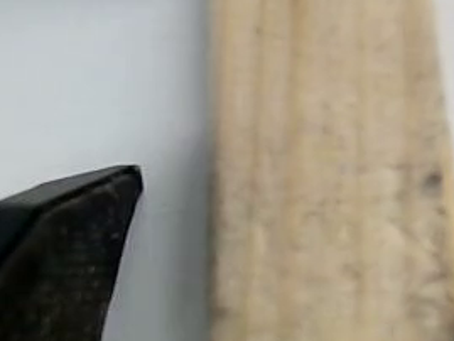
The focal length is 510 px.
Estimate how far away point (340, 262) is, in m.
0.077
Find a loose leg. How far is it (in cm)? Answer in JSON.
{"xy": [326, 198], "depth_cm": 8.0}
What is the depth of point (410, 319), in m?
0.075
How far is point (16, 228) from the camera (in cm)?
6.5
